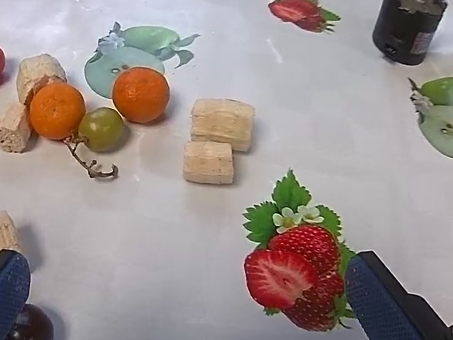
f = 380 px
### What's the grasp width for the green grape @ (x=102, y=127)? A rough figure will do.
~3 cm

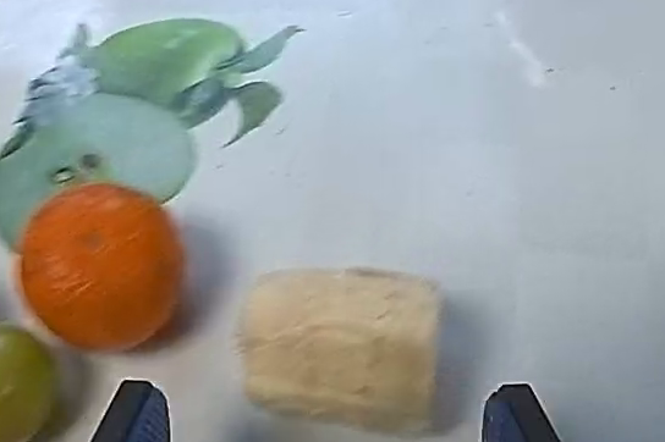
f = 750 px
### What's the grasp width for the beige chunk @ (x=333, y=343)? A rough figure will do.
~4 cm

